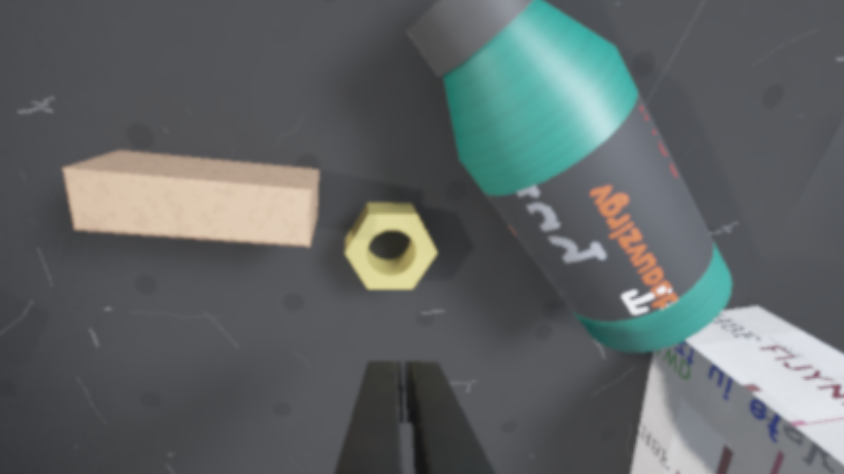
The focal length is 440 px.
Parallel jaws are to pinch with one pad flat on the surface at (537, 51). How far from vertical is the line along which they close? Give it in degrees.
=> 26 deg
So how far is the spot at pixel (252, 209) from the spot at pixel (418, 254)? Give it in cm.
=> 5.3 centimetres
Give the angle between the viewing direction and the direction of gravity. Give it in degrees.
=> 21 deg
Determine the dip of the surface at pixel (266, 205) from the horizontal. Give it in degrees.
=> 0 deg
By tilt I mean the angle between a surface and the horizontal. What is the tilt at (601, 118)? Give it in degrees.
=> 14 deg
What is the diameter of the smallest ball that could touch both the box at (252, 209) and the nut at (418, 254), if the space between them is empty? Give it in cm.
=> 1.2 centimetres
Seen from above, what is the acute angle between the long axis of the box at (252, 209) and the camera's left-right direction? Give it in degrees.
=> 8 deg
